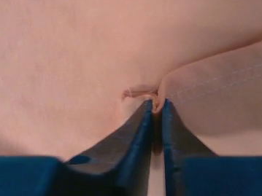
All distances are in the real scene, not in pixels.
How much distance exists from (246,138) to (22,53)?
0.131 m

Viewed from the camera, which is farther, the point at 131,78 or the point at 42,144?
the point at 42,144

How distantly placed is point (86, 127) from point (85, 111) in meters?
0.011

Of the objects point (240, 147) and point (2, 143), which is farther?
point (2, 143)

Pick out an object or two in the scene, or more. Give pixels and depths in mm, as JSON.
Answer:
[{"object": "orange cloth", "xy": [157, 98], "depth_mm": 156}]

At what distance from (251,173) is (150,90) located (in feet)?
0.419

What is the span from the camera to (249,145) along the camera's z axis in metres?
0.161

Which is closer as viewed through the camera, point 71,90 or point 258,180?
point 258,180

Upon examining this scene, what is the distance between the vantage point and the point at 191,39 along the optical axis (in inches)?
5.58

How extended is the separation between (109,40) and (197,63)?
1.84 inches

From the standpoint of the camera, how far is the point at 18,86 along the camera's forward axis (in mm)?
167

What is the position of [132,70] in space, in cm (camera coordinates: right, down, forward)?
(0.1, -1.5, 15.4)

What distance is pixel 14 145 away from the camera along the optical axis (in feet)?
0.617

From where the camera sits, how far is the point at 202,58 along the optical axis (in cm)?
14.6

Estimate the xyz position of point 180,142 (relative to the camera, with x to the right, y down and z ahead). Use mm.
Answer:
(16, 14, 93)

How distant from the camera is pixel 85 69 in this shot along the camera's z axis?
0.515 feet

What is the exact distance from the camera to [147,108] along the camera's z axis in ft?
0.466

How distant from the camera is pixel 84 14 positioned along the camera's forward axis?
0.142 m
